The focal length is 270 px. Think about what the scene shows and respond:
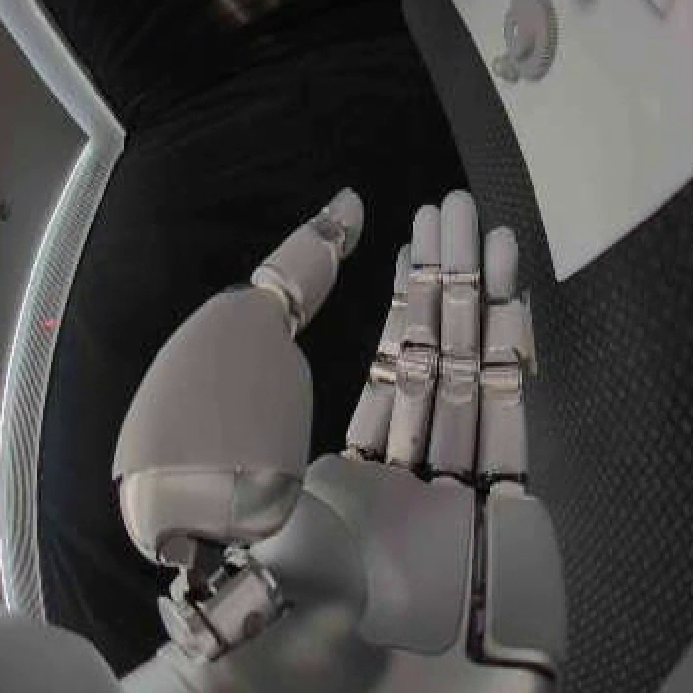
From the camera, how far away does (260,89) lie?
997 mm

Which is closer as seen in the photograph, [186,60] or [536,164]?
[536,164]

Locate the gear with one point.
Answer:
(526, 28)

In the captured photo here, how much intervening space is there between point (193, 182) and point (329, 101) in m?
0.66

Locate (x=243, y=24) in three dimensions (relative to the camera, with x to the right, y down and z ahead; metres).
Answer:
(-0.535, -1.336, 0.912)

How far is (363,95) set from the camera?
35.84 inches

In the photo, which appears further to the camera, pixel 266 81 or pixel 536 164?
pixel 266 81

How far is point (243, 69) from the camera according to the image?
1.04m

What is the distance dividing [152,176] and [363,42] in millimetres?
1201

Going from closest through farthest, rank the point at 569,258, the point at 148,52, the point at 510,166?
1. the point at 569,258
2. the point at 510,166
3. the point at 148,52

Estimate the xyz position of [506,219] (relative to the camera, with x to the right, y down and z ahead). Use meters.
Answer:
(0.161, -0.096, 0.227)

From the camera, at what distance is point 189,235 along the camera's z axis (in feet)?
2.92

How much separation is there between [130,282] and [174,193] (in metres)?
0.38

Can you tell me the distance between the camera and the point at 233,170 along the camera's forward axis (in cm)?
93.7

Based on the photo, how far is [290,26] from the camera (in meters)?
1.00

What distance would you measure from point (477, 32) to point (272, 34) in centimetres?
150.6

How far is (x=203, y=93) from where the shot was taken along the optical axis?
1059 millimetres

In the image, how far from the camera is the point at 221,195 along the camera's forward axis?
3.032ft
